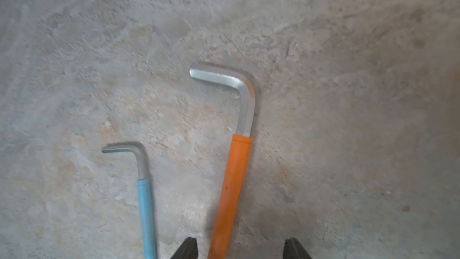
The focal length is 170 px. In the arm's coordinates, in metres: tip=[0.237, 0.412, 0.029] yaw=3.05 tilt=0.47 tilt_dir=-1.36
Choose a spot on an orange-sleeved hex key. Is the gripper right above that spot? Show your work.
Orange-sleeved hex key: pixel (232, 191)
Where the gripper would land: (245, 230)
Gap right in the picture ≈ -0.005 m
Gap up in the picture ≈ 0.026 m
Picture right, in the arm's axes = (cos(yaw), sin(yaw)) = (cos(3.05), sin(3.05)) = (-0.996, 0.091)
Picture up, in the arm's axes = (-sin(yaw), cos(yaw)) = (-0.091, -0.996)
Move = gap right × picture right + gap up × picture up = -0.005 × (-0.996, 0.091) + 0.026 × (-0.091, -0.996) = (0.003, -0.026) m
Target = tip + move = (0.237, 0.412) + (0.003, -0.026) = (0.240, 0.386) m
Distance to move = √(0.003² + (-0.026)²) = 0.026 m
Lined up (within 0.02 m)? 0.026 ≥ 0.02, so no
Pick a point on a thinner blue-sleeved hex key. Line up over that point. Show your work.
Thinner blue-sleeved hex key: pixel (146, 213)
Where the gripper would land: (245, 230)
Gap right in the picture ≈ -0.064 m
Gap up in the picture ≈ 0.008 m
Picture right, in the arm's axes = (cos(yaw), sin(yaw)) = (cos(3.05), sin(3.05)) = (-0.996, 0.091)
Picture up, in the arm's axes = (-sin(yaw), cos(yaw)) = (-0.091, -0.996)
Move = gap right × picture right + gap up × picture up = -0.064 × (-0.996, 0.091) + 0.008 × (-0.091, -0.996) = (0.063, -0.014) m
Target = tip + move = (0.237, 0.412) + (0.063, -0.014) = (0.300, 0.398) m
Distance to move = √(0.063² + (-0.014)²) = 0.065 m
Lined up to begin with (within 0.02 m)? 0.065 ≥ 0.02, so no
